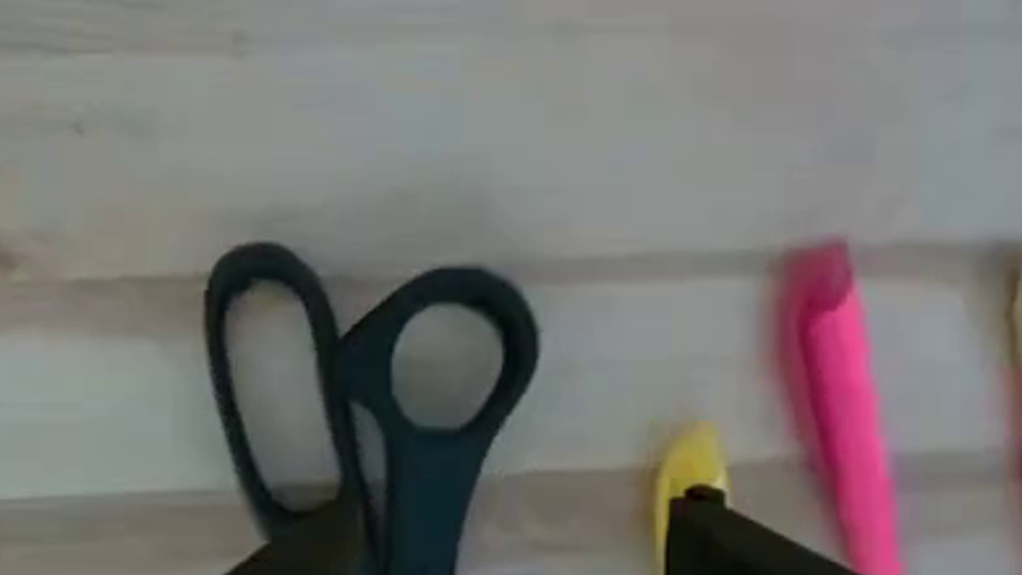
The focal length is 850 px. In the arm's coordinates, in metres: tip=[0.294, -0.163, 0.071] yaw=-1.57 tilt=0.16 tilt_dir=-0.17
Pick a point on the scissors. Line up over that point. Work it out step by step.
Scissors: at (432, 456)
Spot straight below the gripper: (461, 390)
Gap right in the image ~ -0.006 m
Gap up in the image ~ -0.012 m
Image right, in the arm's axes = (cos(yaw), sin(yaw)) = (cos(-1.57), sin(-1.57)) = (0.001, -1.000)
Image up, in the arm's axes = (-sin(yaw), cos(yaw)) = (1.000, 0.001)
Move = gap right * image right + gap up * image up = -0.006 * (0.001, -1.000) + (-0.012) * (1.000, 0.001) = (-0.012, 0.006) m
Target = tip + move = (0.294, -0.163) + (-0.012, 0.006) = (0.282, -0.157) m
Length of the move = sqrt((-0.012)**2 + 0.006**2) = 0.013 m
Lined up already (within 0.02 m)? 0.013 < 0.02, so yes
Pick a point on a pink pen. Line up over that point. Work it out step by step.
Pink pen: at (822, 346)
Spot straight below the gripper: (461, 390)
Gap right in the image ~ 0.078 m
Gap up in the image ~ 0.011 m
Image right, in the arm's axes = (cos(yaw), sin(yaw)) = (cos(-1.57), sin(-1.57)) = (0.001, -1.000)
Image up, in the arm's axes = (-sin(yaw), cos(yaw)) = (1.000, 0.001)
Move = gap right * image right + gap up * image up = 0.078 * (0.001, -1.000) + 0.011 * (1.000, 0.001) = (0.011, -0.078) m
Target = tip + move = (0.294, -0.163) + (0.011, -0.078) = (0.305, -0.241) m
Length of the move = sqrt(0.011**2 + (-0.078)**2) = 0.079 m
Lined up already (within 0.02 m)? 0.079 >= 0.02, so no
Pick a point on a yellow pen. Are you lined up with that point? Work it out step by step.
Yellow pen: at (693, 463)
Spot straight below the gripper: (461, 390)
Gap right in the image ~ 0.052 m
Gap up in the image ~ -0.016 m
Image right, in the arm's axes = (cos(yaw), sin(yaw)) = (cos(-1.57), sin(-1.57)) = (0.001, -1.000)
Image up, in the arm's axes = (-sin(yaw), cos(yaw)) = (1.000, 0.001)
Move = gap right * image right + gap up * image up = 0.052 * (0.001, -1.000) + (-0.016) * (1.000, 0.001) = (-0.016, -0.052) m
Target = tip + move = (0.294, -0.163) + (-0.016, -0.052) = (0.278, -0.215) m
Length of the move = sqrt((-0.016)**2 + (-0.052)**2) = 0.054 m
Lined up (within 0.02 m)? 0.054 >= 0.02, so no
